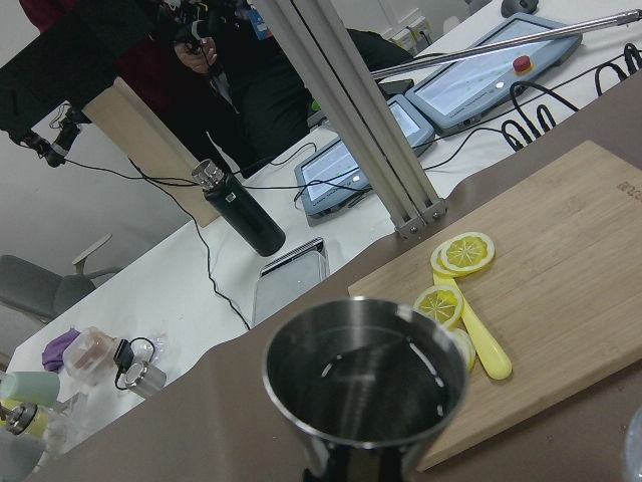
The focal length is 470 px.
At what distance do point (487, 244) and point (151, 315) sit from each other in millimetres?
828

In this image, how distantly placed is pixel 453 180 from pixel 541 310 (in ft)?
1.36

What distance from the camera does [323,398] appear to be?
224 millimetres

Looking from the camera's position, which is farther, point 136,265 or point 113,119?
point 136,265

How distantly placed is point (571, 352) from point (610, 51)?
2.128 ft

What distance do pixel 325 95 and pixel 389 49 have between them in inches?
36.84

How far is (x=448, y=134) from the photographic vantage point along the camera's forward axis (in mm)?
890

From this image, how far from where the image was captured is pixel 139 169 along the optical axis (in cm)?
111.8

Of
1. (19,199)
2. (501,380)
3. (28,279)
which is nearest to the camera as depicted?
(501,380)

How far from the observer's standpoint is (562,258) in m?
0.45

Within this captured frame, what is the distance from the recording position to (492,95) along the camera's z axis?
2.792ft

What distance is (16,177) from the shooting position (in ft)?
7.48

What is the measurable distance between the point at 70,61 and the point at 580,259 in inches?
39.45

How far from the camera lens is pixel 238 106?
1463 millimetres

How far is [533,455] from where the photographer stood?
36.6 cm

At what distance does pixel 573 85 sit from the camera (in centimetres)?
78.4

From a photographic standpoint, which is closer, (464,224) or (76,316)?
(464,224)

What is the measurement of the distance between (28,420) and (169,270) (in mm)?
495

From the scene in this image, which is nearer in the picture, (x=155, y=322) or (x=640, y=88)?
(x=640, y=88)

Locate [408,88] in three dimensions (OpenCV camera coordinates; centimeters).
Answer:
(20.5, -36.4, 109.8)

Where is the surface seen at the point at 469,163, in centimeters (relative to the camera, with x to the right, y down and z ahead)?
(25.6, -13.9, 80.7)

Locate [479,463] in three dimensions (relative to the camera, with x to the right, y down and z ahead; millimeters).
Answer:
(131, 181, 384)

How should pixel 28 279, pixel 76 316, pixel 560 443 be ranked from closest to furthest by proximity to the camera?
pixel 560 443, pixel 76 316, pixel 28 279
